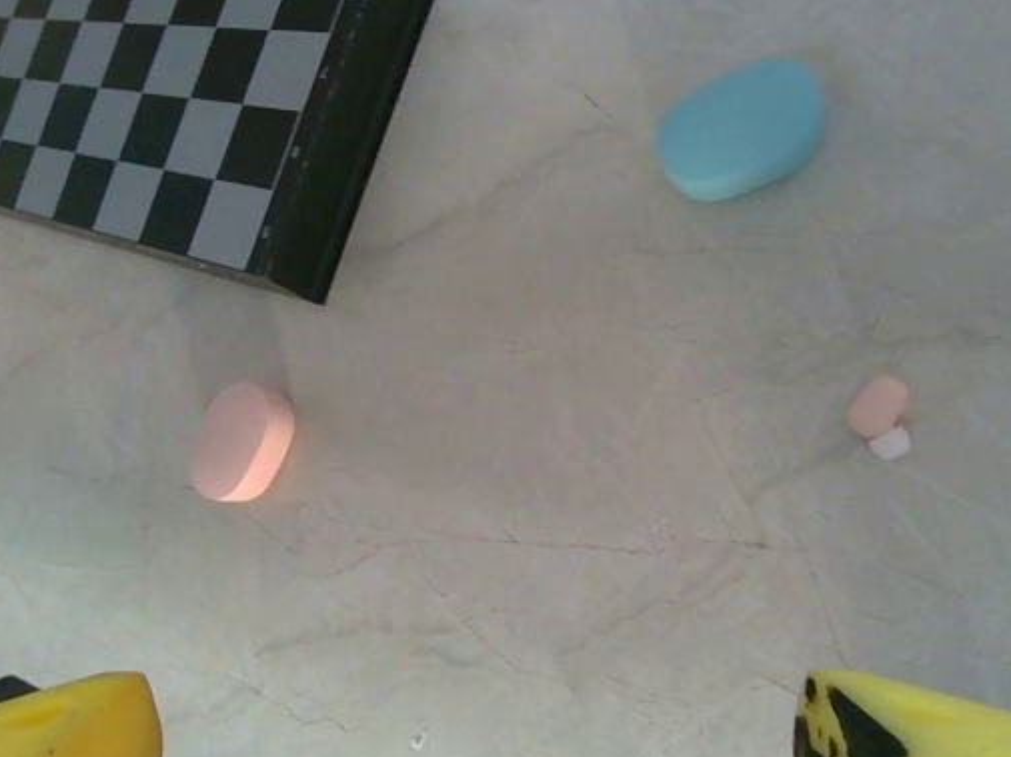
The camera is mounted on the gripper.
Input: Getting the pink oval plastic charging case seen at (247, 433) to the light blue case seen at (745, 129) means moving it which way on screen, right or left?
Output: right
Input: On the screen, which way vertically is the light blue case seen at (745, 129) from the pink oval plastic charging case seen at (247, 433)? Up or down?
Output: up
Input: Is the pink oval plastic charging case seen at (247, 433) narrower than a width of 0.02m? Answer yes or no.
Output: no
